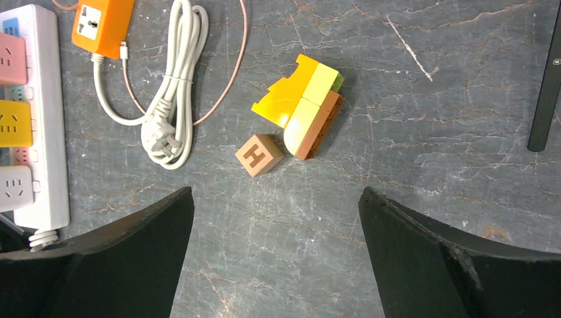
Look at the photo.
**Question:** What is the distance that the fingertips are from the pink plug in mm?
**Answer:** 421 mm

